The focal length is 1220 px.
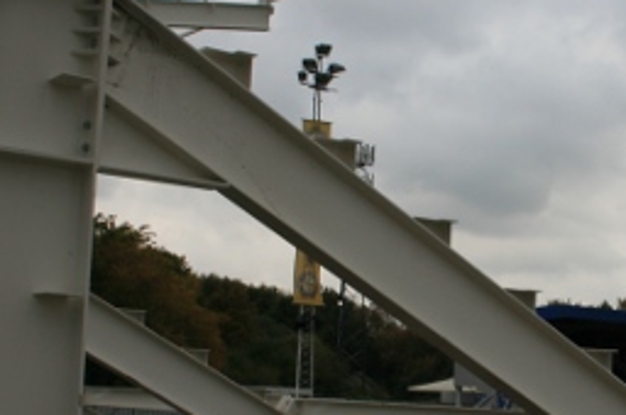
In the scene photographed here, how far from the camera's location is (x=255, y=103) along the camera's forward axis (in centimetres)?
660

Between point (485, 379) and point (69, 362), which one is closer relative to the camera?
point (69, 362)

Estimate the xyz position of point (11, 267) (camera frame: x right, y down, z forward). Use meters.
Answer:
(-1.37, 0.28, 5.87)

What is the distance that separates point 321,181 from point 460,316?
1.26 meters

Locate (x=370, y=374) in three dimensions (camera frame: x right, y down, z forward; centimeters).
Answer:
(334, 979, 7107)

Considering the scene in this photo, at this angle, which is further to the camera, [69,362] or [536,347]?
[536,347]

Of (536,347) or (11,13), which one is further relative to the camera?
(536,347)

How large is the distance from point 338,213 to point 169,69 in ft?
3.93

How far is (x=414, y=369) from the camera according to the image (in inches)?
2774

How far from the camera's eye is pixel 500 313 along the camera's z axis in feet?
24.5

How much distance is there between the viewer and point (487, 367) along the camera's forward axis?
289 inches

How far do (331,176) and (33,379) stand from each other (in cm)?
195

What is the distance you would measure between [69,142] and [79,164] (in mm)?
112

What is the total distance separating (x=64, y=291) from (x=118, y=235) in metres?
60.2

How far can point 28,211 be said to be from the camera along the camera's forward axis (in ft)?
19.5

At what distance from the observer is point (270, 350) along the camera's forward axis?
6824cm

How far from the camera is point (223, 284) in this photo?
7551 cm

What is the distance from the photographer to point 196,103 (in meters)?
6.48

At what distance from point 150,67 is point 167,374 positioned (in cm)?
606

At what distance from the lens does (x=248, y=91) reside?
658cm

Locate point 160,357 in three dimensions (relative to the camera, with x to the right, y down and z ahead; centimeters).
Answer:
(-143, 144, 1185)
